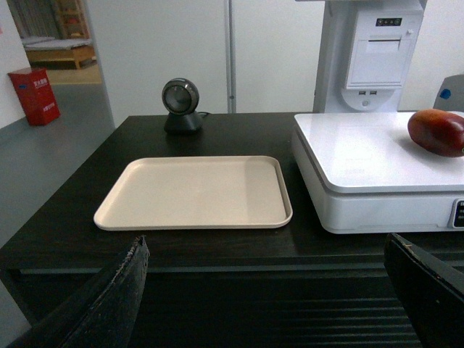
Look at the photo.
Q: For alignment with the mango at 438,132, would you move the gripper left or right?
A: right
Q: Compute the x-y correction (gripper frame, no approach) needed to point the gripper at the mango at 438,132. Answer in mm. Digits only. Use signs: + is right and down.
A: [268, 77]
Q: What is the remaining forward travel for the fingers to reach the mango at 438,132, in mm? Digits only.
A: 304
